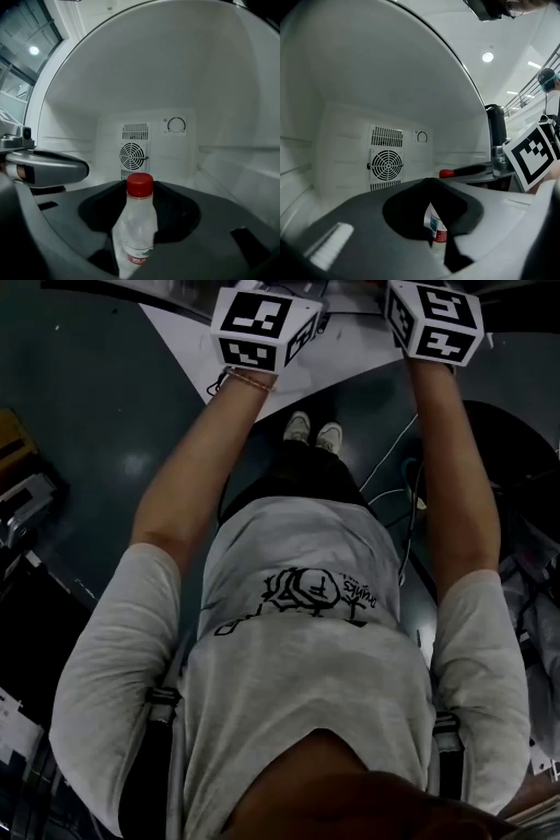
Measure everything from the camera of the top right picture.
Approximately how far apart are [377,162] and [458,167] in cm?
23.0

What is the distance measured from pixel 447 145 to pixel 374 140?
22.6 centimetres

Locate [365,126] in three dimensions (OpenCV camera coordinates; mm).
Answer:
(-137, -34, 187)

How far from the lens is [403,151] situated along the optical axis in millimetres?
251

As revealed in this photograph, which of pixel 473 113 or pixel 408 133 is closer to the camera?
pixel 473 113

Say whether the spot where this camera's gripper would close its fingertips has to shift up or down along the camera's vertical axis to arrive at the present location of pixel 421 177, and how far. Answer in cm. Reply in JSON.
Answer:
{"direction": "down", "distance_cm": 8.5}

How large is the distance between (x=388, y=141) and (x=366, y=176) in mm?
107

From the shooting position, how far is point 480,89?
461.8cm

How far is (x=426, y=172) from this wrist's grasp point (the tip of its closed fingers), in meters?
0.204

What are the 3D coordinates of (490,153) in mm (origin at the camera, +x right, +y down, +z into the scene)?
(186, 39, 173)

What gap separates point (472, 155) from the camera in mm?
206

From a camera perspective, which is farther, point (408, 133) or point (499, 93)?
point (499, 93)

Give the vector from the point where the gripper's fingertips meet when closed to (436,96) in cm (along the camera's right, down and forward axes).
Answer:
(0.9, -13.2, 2.8)

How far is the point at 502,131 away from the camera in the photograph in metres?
0.163

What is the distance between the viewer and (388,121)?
0.224 metres

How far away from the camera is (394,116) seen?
233mm

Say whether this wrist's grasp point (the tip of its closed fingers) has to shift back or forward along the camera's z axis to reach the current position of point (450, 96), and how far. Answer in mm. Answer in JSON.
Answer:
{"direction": "forward", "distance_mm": 24}

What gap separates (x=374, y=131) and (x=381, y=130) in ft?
0.061

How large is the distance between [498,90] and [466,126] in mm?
7454

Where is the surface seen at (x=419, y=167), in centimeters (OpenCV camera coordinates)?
(-0.2, 9.6, 28.4)

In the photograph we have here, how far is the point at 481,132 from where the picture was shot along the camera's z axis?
0.191m

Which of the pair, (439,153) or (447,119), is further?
(439,153)

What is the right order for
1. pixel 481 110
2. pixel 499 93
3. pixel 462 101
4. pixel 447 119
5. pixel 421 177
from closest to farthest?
pixel 462 101 → pixel 481 110 → pixel 447 119 → pixel 421 177 → pixel 499 93

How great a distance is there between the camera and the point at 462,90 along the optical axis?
0.115 metres

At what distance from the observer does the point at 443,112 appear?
0.648 feet

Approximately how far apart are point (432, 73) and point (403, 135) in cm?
19.3

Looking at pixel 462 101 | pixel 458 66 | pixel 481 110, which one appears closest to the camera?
pixel 458 66
